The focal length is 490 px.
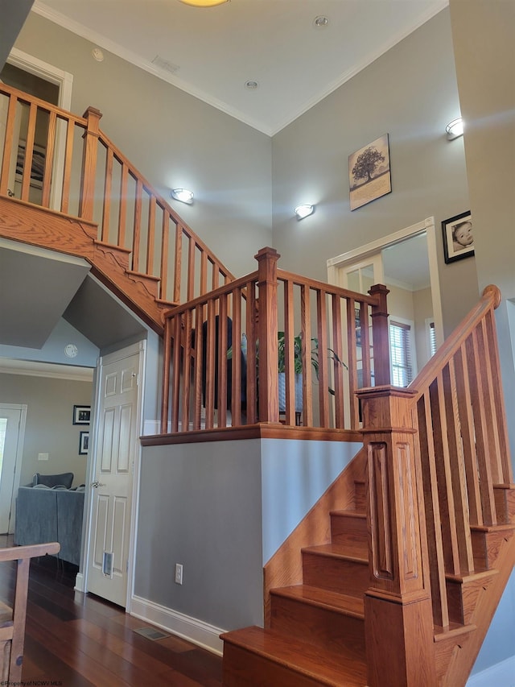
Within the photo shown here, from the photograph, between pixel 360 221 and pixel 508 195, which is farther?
pixel 360 221

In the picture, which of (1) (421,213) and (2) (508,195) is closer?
(2) (508,195)

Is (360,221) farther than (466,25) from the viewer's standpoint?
Yes

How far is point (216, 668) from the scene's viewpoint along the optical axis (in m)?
2.43

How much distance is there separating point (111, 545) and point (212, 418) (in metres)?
1.57

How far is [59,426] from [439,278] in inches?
285

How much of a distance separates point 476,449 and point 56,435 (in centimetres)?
810

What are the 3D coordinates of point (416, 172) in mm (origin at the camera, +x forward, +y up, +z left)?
(4523, 1567, -1460)

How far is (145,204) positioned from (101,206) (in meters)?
0.50

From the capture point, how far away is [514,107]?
103 inches

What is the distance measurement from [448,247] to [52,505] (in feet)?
16.2

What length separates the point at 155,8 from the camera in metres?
4.78

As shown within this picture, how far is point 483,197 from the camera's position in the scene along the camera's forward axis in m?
2.72

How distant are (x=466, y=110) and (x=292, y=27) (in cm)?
290

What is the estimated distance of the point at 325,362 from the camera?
120 inches

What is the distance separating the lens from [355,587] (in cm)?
228

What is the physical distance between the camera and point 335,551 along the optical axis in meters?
2.47

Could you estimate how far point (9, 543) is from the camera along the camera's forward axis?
7035mm

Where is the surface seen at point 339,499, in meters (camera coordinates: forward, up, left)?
(2.80, -0.89, -0.47)

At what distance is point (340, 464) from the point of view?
9.48ft

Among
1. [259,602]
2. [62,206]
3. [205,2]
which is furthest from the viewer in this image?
[205,2]

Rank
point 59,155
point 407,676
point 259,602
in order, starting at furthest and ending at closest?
1. point 59,155
2. point 259,602
3. point 407,676

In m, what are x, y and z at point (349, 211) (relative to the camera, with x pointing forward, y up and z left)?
(5.17, 1.39, -0.97)
